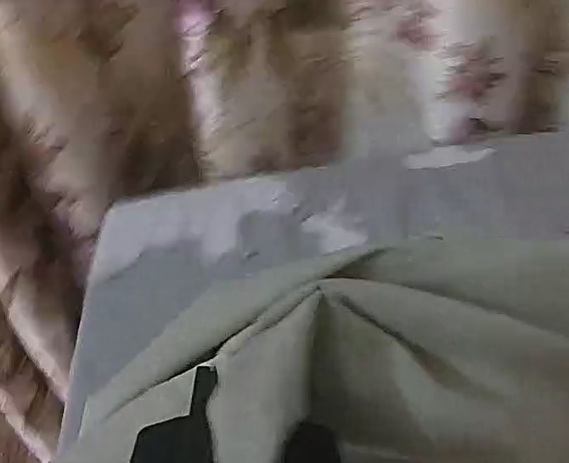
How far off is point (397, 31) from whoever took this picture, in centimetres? Somewhere near 42.1cm.
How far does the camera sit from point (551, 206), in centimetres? Approximately 35.8cm.
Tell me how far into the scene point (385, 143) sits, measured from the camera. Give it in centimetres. Looks like 49.6cm.
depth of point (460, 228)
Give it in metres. Around 0.348m.
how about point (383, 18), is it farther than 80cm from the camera no
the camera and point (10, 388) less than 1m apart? yes
